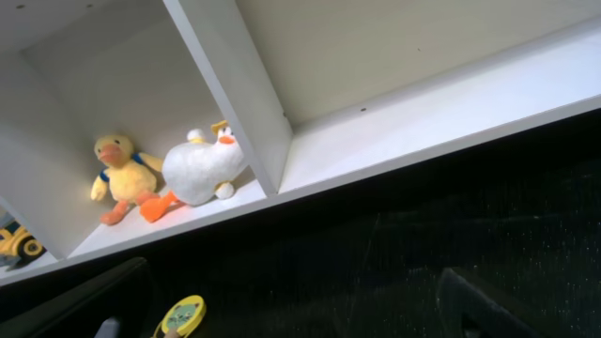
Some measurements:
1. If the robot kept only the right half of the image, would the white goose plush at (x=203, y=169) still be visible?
No.
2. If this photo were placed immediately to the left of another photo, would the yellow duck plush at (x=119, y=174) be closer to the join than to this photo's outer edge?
No.
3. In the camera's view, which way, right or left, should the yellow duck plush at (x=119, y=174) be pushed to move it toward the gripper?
Right.
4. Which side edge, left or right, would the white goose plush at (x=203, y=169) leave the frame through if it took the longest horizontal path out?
Right.
